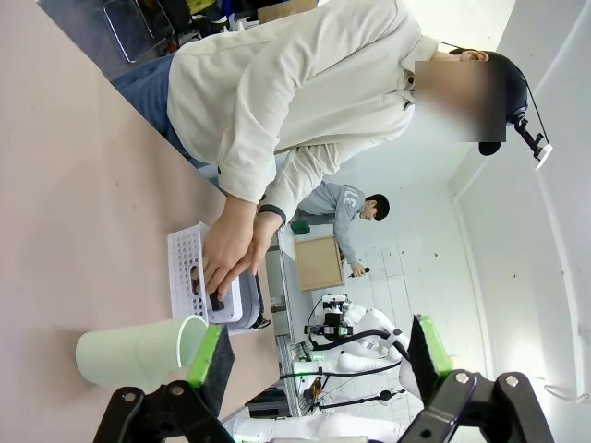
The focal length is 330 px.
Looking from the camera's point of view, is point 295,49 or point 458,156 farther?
point 458,156

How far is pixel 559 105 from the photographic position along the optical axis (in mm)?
1493

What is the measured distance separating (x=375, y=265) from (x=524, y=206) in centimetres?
173.2

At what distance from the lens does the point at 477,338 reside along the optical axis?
2999 millimetres

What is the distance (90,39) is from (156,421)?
1.821 metres

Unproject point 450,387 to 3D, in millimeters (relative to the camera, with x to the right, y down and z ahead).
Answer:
(45, 47, 83)

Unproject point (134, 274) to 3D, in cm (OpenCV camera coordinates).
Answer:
(-25.1, 7.5, 47.7)

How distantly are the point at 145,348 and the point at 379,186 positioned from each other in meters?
3.616

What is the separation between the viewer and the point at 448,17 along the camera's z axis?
1.819 m

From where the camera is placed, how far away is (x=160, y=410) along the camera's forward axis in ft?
0.290

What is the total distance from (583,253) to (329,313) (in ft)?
5.574

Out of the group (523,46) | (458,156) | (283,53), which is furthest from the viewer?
(458,156)

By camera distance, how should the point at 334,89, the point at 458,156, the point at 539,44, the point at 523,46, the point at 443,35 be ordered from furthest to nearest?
the point at 458,156 > the point at 443,35 > the point at 523,46 > the point at 539,44 > the point at 334,89

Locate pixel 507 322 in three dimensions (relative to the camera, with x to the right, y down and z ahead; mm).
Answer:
(1915, 867, 2521)

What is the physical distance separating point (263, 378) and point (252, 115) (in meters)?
0.764

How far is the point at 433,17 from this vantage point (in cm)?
183.9

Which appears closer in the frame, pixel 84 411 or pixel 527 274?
pixel 84 411

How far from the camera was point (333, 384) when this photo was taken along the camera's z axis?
2907 millimetres

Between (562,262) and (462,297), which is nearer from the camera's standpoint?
(562,262)

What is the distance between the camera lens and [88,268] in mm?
376

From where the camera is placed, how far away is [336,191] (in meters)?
2.527

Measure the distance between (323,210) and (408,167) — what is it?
1.367 metres

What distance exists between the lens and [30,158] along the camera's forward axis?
295mm
